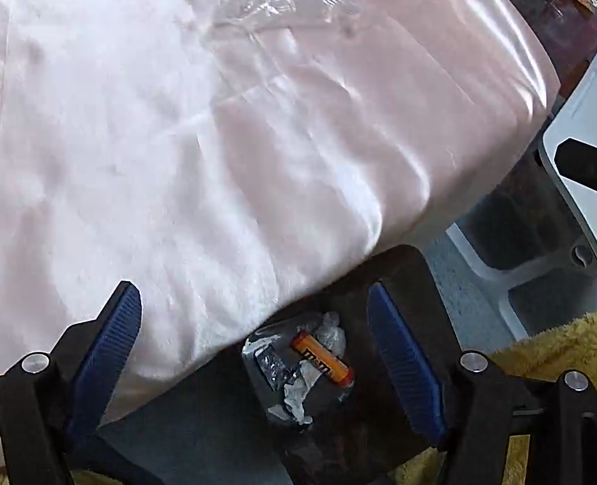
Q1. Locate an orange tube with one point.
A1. x=323, y=355

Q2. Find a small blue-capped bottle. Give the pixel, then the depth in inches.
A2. No small blue-capped bottle visible

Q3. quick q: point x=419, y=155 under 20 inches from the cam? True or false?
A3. True

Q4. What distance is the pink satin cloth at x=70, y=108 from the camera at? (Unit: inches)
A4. 6.0 inches

